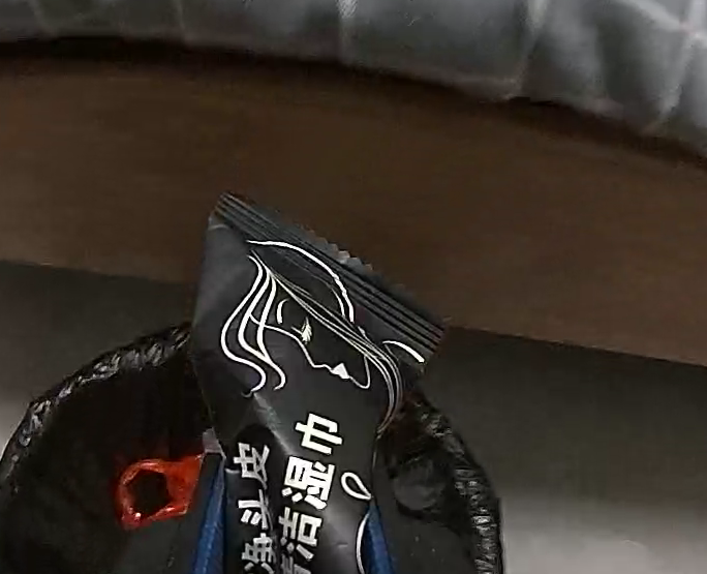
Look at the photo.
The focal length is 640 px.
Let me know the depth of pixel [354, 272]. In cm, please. 13.8 cm.
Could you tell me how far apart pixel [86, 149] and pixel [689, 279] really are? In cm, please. 28.5 cm.
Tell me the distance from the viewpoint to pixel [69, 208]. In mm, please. 300 mm.
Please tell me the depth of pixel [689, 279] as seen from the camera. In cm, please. 27.8 cm.
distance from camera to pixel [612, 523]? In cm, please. 55.6 cm.
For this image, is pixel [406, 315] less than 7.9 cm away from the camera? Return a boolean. False
